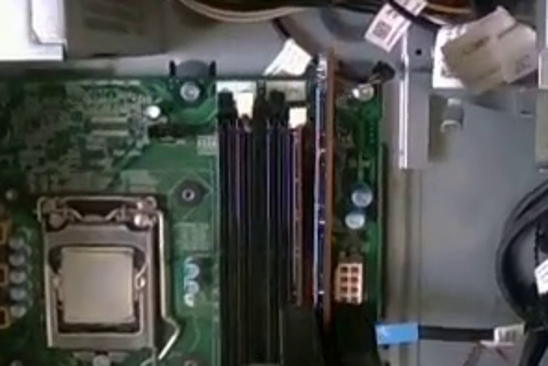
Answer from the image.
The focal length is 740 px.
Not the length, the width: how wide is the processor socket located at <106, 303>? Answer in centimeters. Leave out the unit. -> 5
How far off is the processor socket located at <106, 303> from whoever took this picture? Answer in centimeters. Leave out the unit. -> 31
